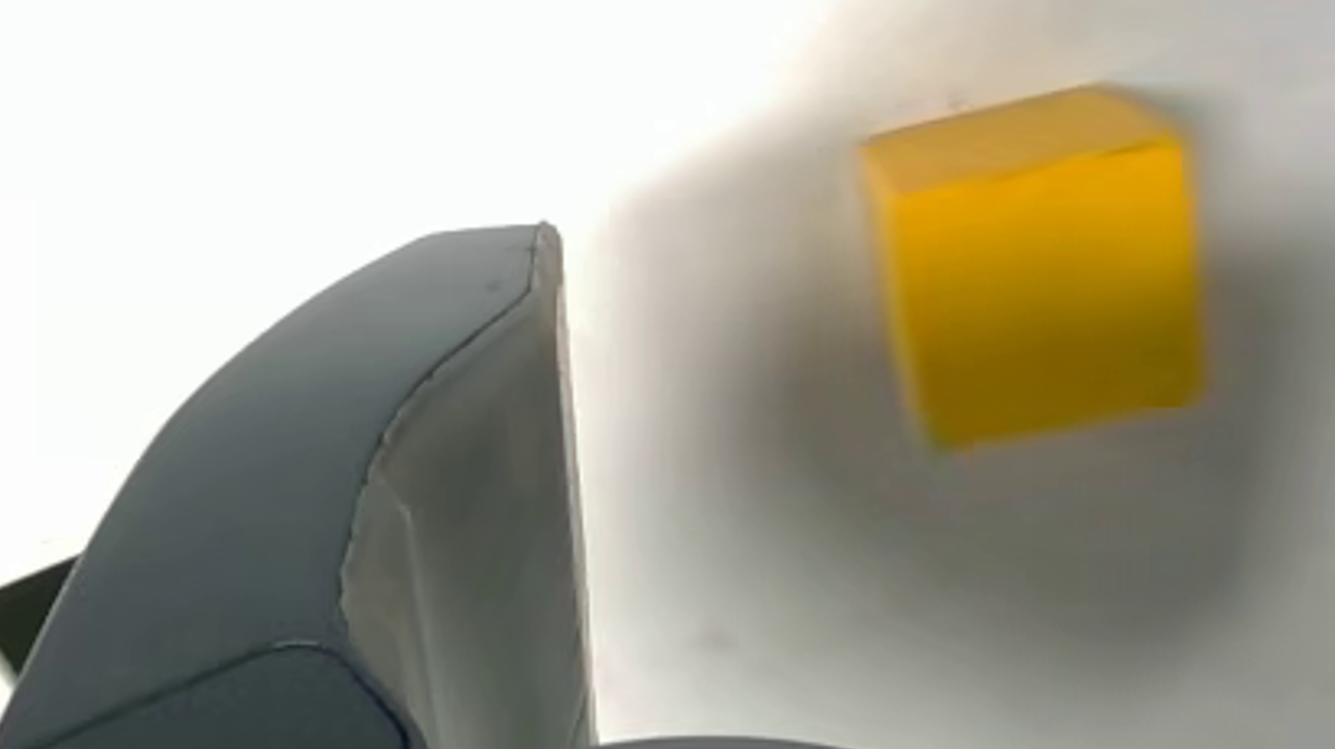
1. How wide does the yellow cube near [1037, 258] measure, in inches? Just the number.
1.7
